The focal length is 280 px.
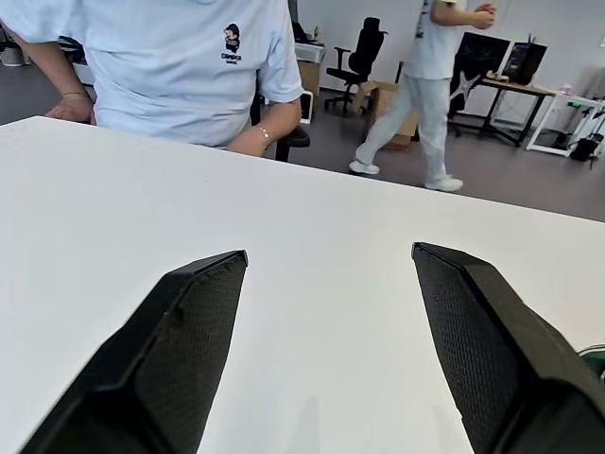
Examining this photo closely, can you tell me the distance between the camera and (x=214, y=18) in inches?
24.11

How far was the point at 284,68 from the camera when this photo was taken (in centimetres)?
75.6

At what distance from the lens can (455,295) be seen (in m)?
0.070

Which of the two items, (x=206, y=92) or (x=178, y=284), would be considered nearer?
(x=178, y=284)

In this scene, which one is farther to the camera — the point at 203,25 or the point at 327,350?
the point at 203,25

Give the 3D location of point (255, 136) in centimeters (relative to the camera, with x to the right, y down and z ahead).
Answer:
(-16.0, -28.4, 76.7)

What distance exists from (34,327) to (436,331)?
240 millimetres

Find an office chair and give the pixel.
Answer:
(365, 46)

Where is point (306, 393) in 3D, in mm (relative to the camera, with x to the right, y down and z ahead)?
(-5, 91, 173)

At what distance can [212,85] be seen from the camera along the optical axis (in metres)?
0.687

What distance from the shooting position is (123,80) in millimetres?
643

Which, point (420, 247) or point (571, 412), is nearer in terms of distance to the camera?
point (571, 412)

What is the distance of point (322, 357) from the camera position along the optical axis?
0.193 metres

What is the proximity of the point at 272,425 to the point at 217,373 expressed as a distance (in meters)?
0.100

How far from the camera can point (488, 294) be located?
0.061 m

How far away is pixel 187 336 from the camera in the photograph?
6.3cm

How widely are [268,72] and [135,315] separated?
841 mm

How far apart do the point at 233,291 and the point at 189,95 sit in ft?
2.446
